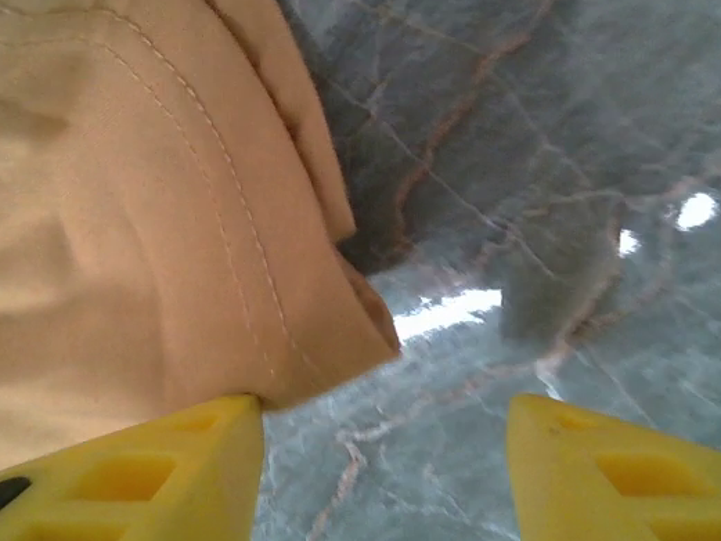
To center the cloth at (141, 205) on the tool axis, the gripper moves 4.4 cm left and 3.1 cm up.
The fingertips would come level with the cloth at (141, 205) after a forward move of 2.1 cm.
